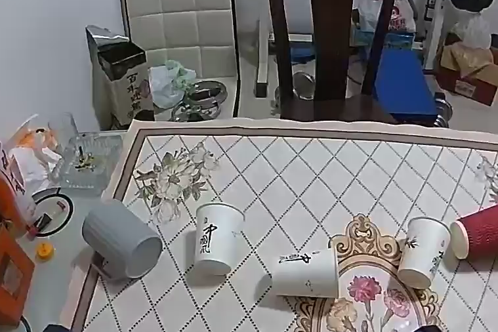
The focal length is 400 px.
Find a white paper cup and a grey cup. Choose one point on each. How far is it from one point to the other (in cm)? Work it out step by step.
White paper cup: pixel (428, 234), depth ≈ 54.5 cm
Grey cup: pixel (129, 246), depth ≈ 55.1 cm
Offset across the image ≈ 43.1 cm
Depth offset = 55.1 − 54.5 = 0.6 cm
Straight-line distance = √(offset across the image² + depth offset²) = √(43.1² + 0.6²) = 43.1 cm
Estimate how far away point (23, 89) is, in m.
0.82
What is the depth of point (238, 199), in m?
0.69
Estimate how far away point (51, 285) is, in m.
0.60
